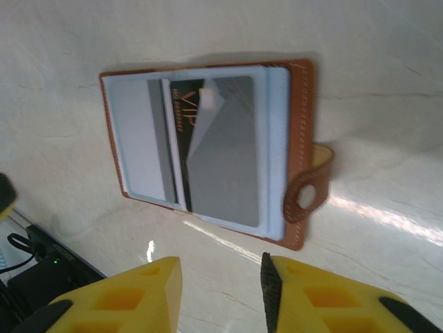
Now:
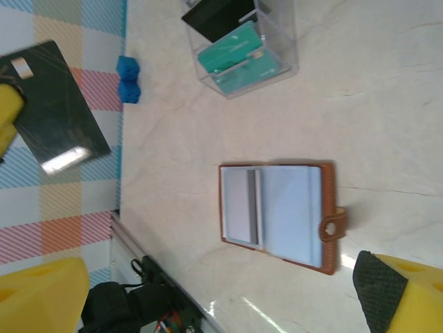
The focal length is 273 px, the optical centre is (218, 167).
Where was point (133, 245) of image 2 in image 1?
[12, 213]
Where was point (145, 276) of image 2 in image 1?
[33, 252]
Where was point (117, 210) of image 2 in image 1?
out of view
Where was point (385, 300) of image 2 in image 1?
on the gripper
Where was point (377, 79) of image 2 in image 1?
out of view
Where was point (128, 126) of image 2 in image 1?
out of view
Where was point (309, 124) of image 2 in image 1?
out of view
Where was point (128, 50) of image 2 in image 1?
out of view
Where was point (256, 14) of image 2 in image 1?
out of view
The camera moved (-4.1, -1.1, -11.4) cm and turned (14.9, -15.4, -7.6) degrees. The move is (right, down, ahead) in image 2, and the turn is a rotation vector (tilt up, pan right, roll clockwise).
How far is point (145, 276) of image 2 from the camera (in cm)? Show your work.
Same point in image 1: (33, 252)
Lens distortion: small
Corrected for the turn = (33, 252) rotated by (-14.9, 15.4, 7.6) degrees = (100, 299)
Parallax in x = 100 - 145 = -45 px
Pixels from centre = 100 - 218 = -118 px
Depth = (focal length * move right - pixels from centre * move ahead) / parallax = (273 * (-4.1) - (-118) * (-11.4)) / (-45) = (-1119.3 - 1345.2) / (-45) = -2464.5 / (-45) = 54.8 cm
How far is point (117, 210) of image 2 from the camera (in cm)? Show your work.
Same point in image 1: out of view, so can't triangulate
Depth ~ 73.0 cm
